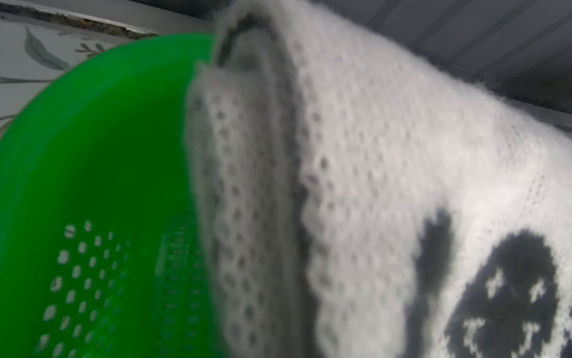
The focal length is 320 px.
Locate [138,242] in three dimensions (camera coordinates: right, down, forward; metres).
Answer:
(-0.070, 0.029, 0.168)

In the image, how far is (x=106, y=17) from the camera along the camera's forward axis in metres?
0.229

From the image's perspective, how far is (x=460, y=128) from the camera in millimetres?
74

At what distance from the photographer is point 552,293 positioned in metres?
0.106

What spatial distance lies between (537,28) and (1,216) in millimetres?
384

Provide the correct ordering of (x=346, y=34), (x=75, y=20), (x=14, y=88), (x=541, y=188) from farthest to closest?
1. (x=75, y=20)
2. (x=14, y=88)
3. (x=541, y=188)
4. (x=346, y=34)

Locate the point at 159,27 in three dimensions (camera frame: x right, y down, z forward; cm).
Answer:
(-9.0, -10.4, 24.0)

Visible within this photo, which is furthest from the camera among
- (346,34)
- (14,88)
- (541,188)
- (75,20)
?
(75,20)

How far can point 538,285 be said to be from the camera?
10.3cm

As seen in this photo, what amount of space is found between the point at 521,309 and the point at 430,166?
76mm

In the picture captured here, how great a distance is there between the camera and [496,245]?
0.091 metres

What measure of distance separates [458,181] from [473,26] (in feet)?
0.878

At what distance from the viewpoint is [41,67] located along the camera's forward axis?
0.626 ft

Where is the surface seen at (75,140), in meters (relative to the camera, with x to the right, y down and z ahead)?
(-0.063, -0.011, 0.106)

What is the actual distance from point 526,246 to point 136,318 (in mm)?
173

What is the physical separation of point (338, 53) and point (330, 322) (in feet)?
0.143

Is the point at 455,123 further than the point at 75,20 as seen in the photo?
No

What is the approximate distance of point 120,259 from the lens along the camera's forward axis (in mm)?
153

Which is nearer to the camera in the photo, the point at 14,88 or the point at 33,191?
the point at 33,191

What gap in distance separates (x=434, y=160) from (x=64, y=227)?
4.38 inches

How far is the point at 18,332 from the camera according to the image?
96 millimetres

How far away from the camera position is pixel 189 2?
243mm

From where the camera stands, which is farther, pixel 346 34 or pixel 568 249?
pixel 568 249
